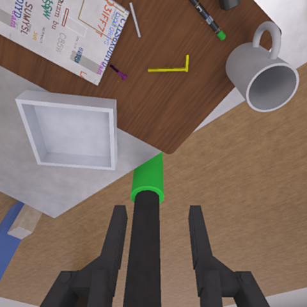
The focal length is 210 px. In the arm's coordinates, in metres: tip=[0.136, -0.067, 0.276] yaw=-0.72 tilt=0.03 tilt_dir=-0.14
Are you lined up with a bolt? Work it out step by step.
Bolt: pixel (118, 72)
Spot straight below the gripper: (157, 64)
Gap right in the picture ≈ -0.067 m
Gap up in the picture ≈ -0.011 m
Picture right, in the arm's axes = (cos(yaw), sin(yaw)) = (cos(-0.72), sin(-0.72)) = (0.752, -0.659)
Picture up, in the arm's axes = (-sin(yaw), cos(yaw)) = (0.659, 0.752)
Move = gap right · picture right + gap up · picture up = -0.067 · (0.752, -0.659) + (-0.011) · (0.659, 0.752) = (-0.058, 0.036) m
Target = tip + move = (0.136, -0.067) + (-0.058, 0.036) = (0.078, -0.031) m
Distance to move = √((-0.058)² + 0.036²) = 0.068 m
Lined up (within 0.02 m)? 0.068 ≥ 0.02, so no
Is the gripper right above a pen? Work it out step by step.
Pen: pixel (208, 19)
Spot straight below the gripper: (157, 64)
Gap right in the picture ≈ 0.077 m
Gap up in the picture ≈ 0.067 m
Picture right, in the arm's axes = (cos(yaw), sin(yaw)) = (cos(-0.72), sin(-0.72)) = (0.752, -0.659)
Picture up, in the arm's axes = (-sin(yaw), cos(yaw)) = (0.659, 0.752)
Move = gap right · picture right + gap up · picture up = 0.077 · (0.752, -0.659) + 0.067 · (0.659, 0.752) = (0.102, 0.000) m
Target = tip + move = (0.136, -0.067) + (0.102, 0.000) = (0.238, -0.067) m
Distance to move = √(0.102² + 0.000²) = 0.102 m
Lined up (within 0.02 m)? 0.102 ≥ 0.02, so no
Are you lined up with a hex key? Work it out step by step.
Hex key: pixel (173, 68)
Spot straight below the gripper: (157, 64)
Gap right in the picture ≈ 0.027 m
Gap up in the picture ≈ -0.005 m
Picture right, in the arm's axes = (cos(yaw), sin(yaw)) = (cos(-0.72), sin(-0.72)) = (0.752, -0.659)
Picture up, in the arm's axes = (-sin(yaw), cos(yaw)) = (0.659, 0.752)
Move = gap right · picture right + gap up · picture up = 0.027 · (0.752, -0.659) + (-0.005) · (0.659, 0.752) = (0.017, -0.022) m
Target = tip + move = (0.136, -0.067) + (0.017, -0.022) = (0.153, -0.089) m
Distance to move = √(0.017² + (-0.022)²) = 0.028 m
Lined up (within 0.02 m)? 0.028 ≥ 0.02, so no
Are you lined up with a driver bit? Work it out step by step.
Driver bit: pixel (135, 19)
Spot straight below the gripper: (157, 64)
Gap right in the picture ≈ -0.032 m
Gap up in the picture ≈ 0.067 m
Picture right, in the arm's axes = (cos(yaw), sin(yaw)) = (cos(-0.72), sin(-0.72)) = (0.752, -0.659)
Picture up, in the arm's axes = (-sin(yaw), cos(yaw)) = (0.659, 0.752)
Move = gap right · picture right + gap up · picture up = -0.032 · (0.752, -0.659) + 0.067 · (0.659, 0.752) = (0.020, 0.071) m
Target = tip + move = (0.136, -0.067) + (0.020, 0.071) = (0.156, 0.004) m
Distance to move = √(0.020² + 0.071²) = 0.074 m
Lined up (within 0.02 m)? 0.074 ≥ 0.02, so no
